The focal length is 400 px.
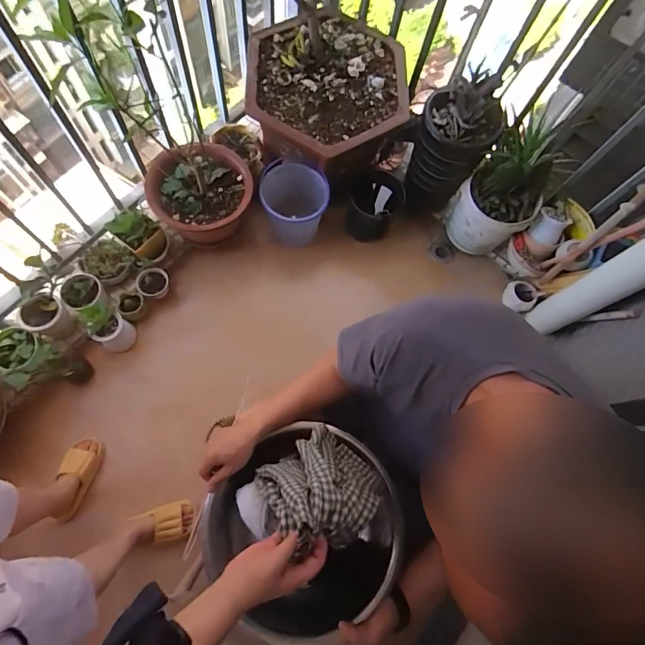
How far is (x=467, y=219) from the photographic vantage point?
1.296 metres

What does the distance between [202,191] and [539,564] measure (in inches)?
46.95

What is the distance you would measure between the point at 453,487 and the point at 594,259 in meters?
1.012

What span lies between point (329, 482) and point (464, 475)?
0.567ft

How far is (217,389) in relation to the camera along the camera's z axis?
131.4 cm

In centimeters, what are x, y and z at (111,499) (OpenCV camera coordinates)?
(-59.2, 49.6, 109.6)

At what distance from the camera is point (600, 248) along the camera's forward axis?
116.1cm

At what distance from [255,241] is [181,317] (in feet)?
1.189

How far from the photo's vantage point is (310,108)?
1.138 metres

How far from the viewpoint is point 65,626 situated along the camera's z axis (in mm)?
617

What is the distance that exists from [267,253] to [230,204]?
0.755 feet

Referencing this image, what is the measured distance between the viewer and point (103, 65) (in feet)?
3.038

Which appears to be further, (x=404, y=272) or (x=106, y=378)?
(x=404, y=272)

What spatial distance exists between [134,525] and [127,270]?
0.745 m

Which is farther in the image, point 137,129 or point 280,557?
point 137,129

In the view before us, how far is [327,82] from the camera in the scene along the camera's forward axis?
1.153m

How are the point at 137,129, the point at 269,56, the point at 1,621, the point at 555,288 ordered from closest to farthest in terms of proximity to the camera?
the point at 1,621, the point at 137,129, the point at 269,56, the point at 555,288

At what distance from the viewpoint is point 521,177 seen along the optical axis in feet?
3.925

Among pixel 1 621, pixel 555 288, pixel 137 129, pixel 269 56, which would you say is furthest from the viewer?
pixel 555 288

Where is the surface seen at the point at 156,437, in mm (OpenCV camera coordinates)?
(-512, 353, 1206)

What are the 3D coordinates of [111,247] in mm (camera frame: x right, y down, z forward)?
(-664, -234, 1227)

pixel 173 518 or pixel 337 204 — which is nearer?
pixel 173 518

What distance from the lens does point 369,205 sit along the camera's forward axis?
4.849 feet
